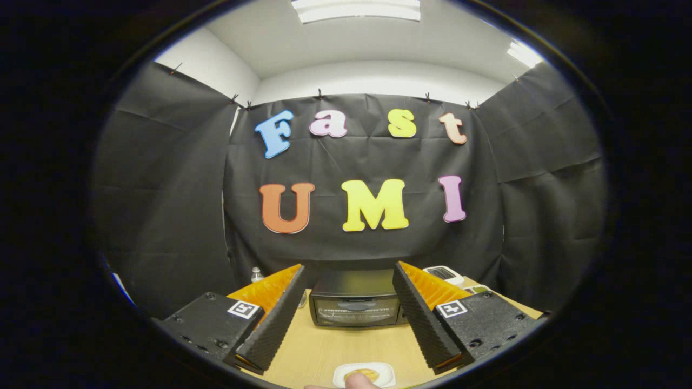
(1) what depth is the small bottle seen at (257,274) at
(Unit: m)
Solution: Around 0.533 m.
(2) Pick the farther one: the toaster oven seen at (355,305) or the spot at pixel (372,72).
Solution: The spot at pixel (372,72).
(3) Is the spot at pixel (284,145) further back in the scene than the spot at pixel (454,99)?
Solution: No.
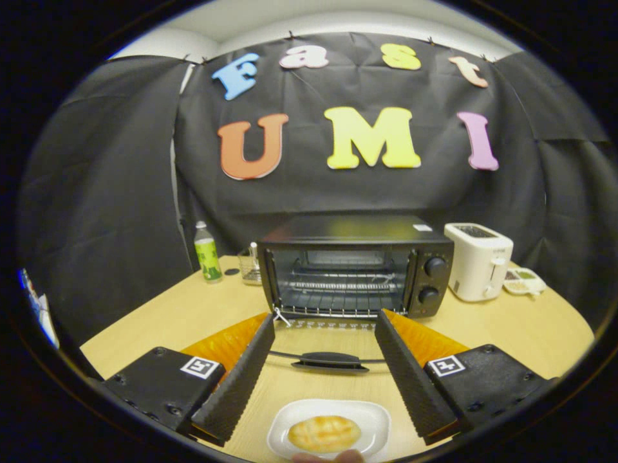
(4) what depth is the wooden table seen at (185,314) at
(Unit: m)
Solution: Around 0.396 m.
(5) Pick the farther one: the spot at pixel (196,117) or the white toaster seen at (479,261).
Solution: The spot at pixel (196,117).
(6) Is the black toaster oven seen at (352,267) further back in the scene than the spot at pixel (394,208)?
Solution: No.
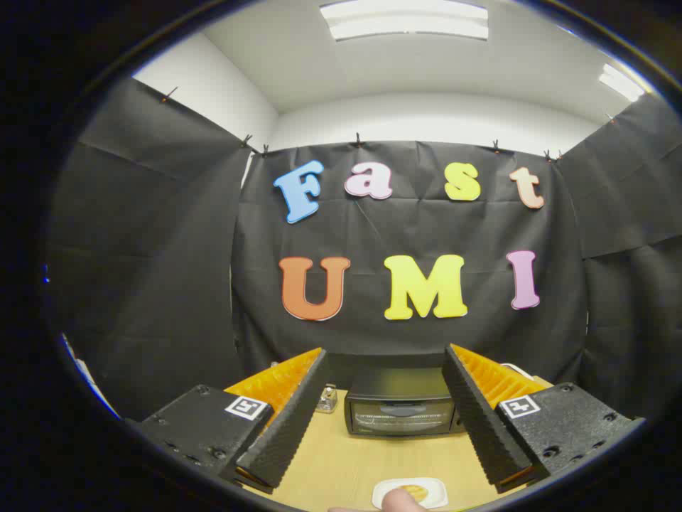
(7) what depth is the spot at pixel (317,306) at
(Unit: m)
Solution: Around 0.923 m.
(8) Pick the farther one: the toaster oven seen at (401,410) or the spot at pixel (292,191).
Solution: The spot at pixel (292,191).
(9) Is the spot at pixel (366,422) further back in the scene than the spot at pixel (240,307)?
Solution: No.
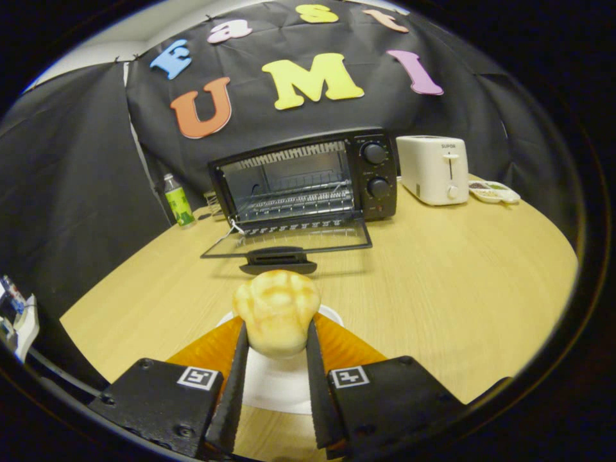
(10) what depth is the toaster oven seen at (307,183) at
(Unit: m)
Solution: Around 0.570 m.
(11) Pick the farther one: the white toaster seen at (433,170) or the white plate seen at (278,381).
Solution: The white toaster.
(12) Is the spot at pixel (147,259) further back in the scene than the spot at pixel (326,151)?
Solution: Yes.
